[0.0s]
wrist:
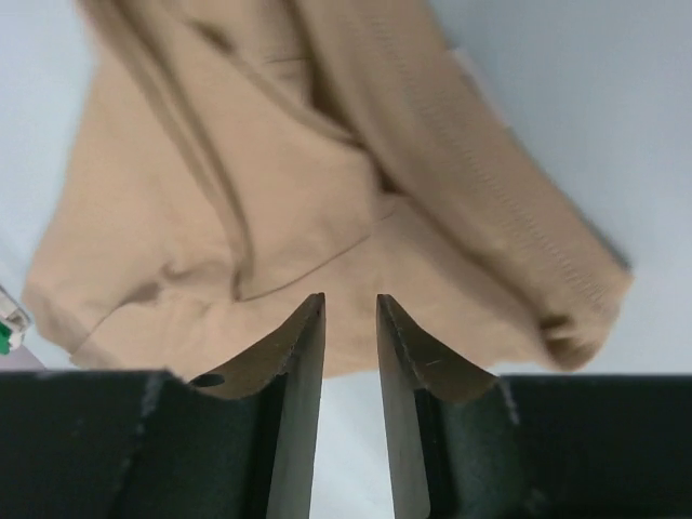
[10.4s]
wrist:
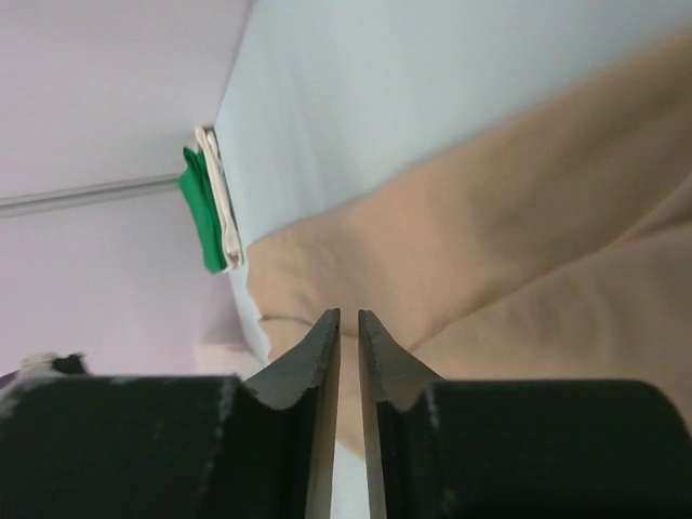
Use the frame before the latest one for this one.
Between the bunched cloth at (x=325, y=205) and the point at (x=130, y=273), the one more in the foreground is the bunched cloth at (x=325, y=205).
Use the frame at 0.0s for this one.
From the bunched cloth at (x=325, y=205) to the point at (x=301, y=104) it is 46 millimetres.
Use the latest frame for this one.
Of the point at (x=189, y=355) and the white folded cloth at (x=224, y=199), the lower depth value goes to the white folded cloth at (x=224, y=199).
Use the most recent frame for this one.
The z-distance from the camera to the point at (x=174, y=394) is 35 millimetres.
